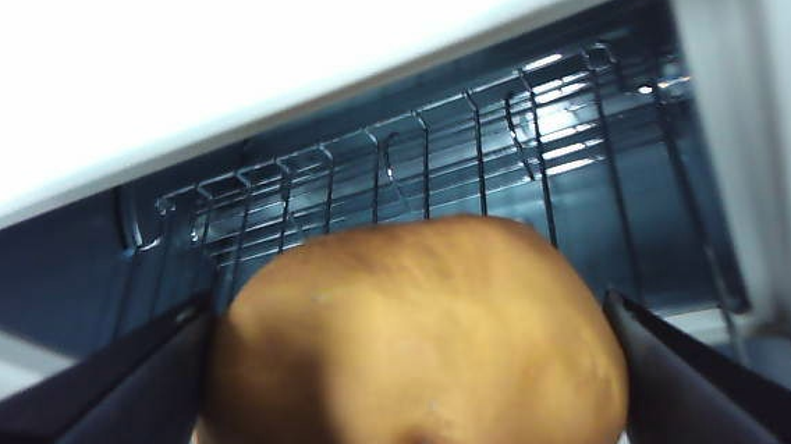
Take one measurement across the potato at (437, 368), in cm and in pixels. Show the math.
Physical size ≈ 7.3 cm
Edges: (210, 368), (625, 368)
Apparent size = 625 - 210 = 415 px
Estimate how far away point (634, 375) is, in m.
0.12
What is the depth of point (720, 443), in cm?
9.1
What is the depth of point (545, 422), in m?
0.10
